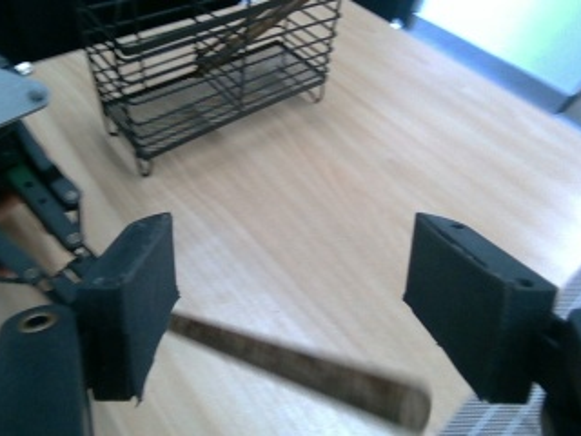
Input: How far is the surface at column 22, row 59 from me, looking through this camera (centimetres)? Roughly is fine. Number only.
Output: 105
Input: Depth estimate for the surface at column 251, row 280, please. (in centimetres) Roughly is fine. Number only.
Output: 28
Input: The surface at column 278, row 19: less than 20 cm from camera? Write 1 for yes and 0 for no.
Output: 0
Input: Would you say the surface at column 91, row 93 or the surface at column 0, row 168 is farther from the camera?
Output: surface at column 91, row 93
